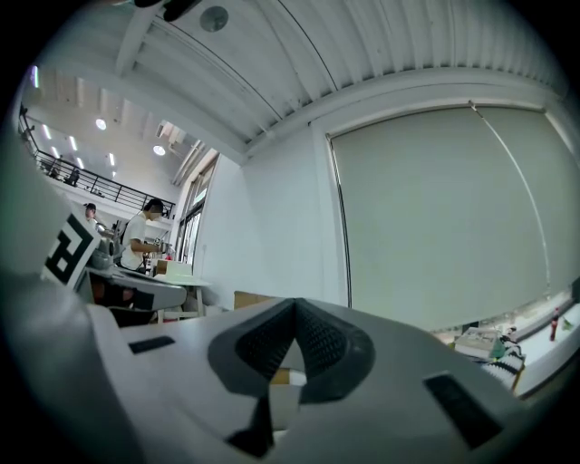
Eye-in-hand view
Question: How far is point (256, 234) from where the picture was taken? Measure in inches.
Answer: 50.3 inches

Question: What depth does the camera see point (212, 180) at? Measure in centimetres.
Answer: 251.0 centimetres

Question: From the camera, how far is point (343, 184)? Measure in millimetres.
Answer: 1088 millimetres

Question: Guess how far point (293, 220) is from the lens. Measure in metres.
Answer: 1.074 metres

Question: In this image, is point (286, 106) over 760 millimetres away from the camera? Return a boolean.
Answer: true

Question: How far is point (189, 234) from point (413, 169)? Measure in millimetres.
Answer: 4802 millimetres

